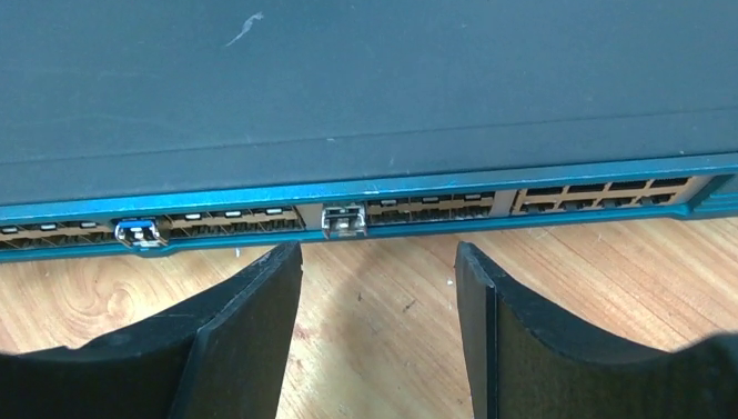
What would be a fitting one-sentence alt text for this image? Two black gripper fingers in front of a dark blue network switch with modules plugged into its ports.
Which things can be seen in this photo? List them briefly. Dark blue network device, two plugged-in modules, ports, wooden surface, black gripper fingers
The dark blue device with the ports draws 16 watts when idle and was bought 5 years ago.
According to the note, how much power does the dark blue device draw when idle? It draws 16 watts when idle.
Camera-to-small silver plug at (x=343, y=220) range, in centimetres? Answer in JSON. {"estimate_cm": 16.5}
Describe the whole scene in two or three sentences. A dark blue piece of network equipment with a row of ports along its front edge rests on a light wood-grain surface. Two small metallic modules stick out from the ports, one of them with a blue part. Two black gripper fingers reach in from the bottom of the view.
